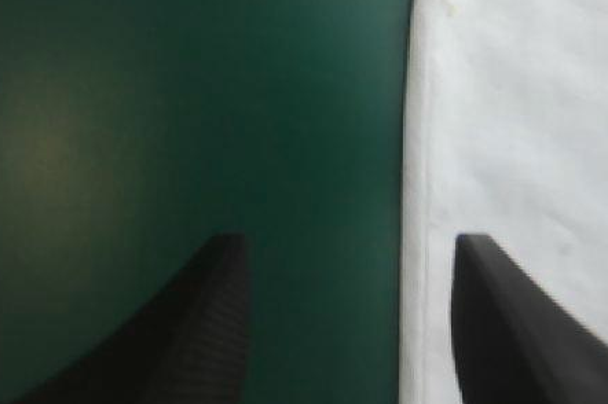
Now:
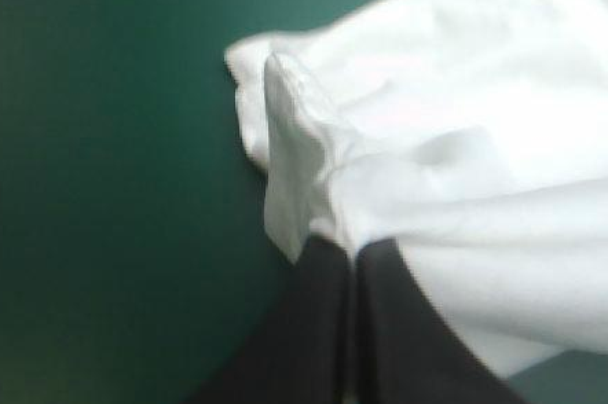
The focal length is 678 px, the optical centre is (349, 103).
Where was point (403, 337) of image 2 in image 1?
on the gripper
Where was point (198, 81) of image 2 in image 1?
out of view
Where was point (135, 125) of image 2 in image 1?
out of view
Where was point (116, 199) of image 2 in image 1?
out of view
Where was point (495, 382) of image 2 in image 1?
on the gripper
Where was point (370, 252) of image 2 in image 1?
on the gripper
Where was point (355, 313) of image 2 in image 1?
on the gripper
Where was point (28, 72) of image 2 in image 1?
out of view
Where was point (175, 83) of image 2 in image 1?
out of view
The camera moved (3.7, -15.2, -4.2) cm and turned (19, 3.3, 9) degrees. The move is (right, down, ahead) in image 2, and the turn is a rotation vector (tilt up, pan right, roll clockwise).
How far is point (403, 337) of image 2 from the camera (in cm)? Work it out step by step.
In image 1: it moves with the camera, so can't triangulate
Estimated depth: about 8.3 cm
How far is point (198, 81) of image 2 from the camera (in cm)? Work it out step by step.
In image 1: out of view, so can't triangulate
Estimated depth: about 34.1 cm
